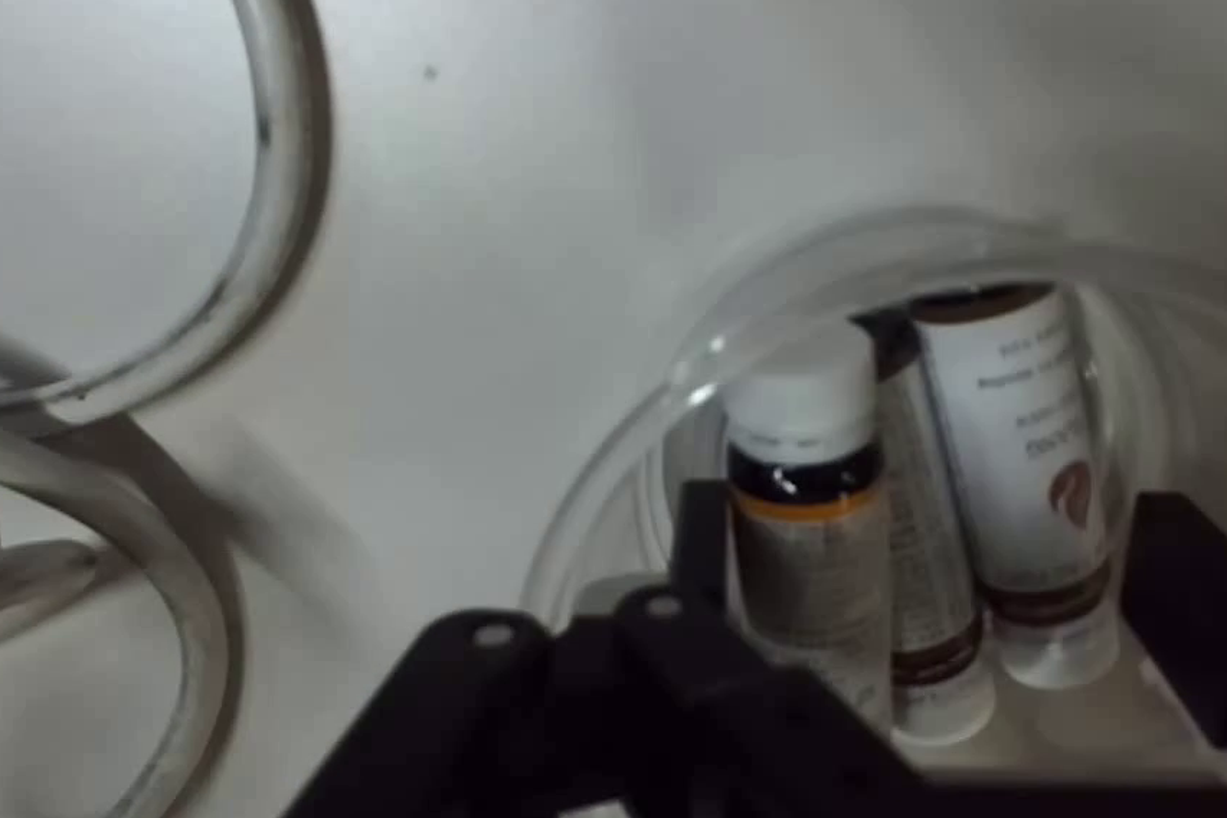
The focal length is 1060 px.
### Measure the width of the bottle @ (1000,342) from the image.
Somewhere near 22 millimetres.

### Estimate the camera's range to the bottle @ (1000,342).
158 millimetres or so.

